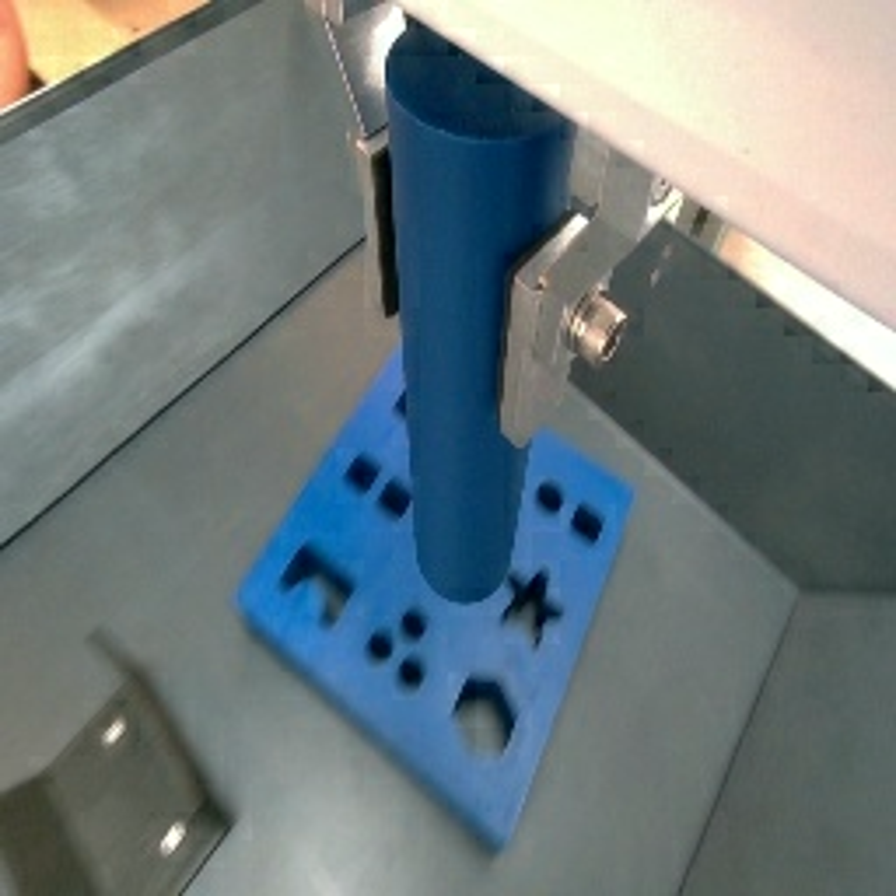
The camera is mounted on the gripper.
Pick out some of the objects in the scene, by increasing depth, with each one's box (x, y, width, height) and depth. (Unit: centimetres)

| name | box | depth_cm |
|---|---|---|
| black metal bracket | [0, 637, 231, 259] | 37.6 |
| blue board with holes | [238, 354, 396, 493] | 41.8 |

